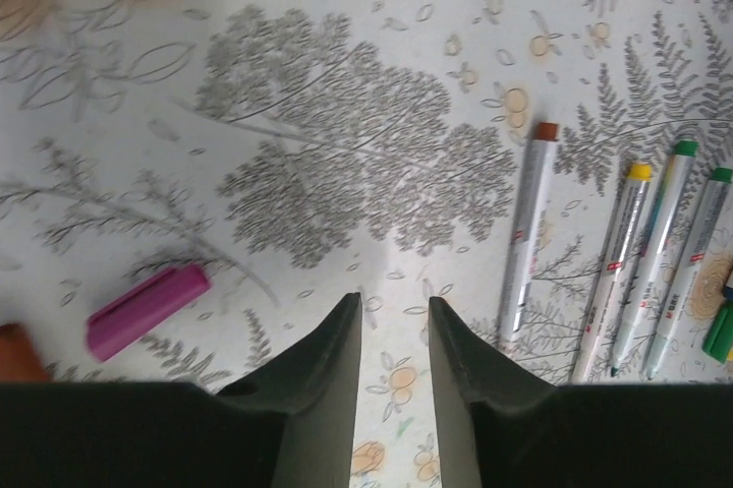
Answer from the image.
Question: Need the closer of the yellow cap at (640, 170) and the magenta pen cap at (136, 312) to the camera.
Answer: magenta pen cap

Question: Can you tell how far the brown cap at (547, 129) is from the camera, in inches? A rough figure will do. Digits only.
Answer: 7

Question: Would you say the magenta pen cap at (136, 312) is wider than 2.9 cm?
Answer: No

